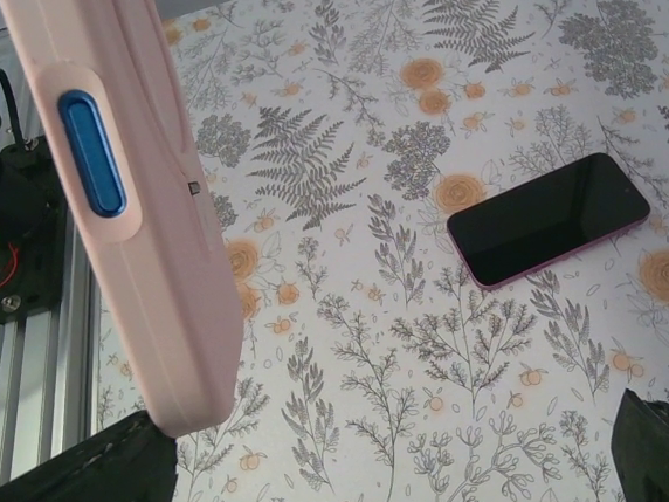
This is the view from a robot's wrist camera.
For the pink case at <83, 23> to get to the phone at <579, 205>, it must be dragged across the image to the right.
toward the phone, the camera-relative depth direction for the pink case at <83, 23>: farther
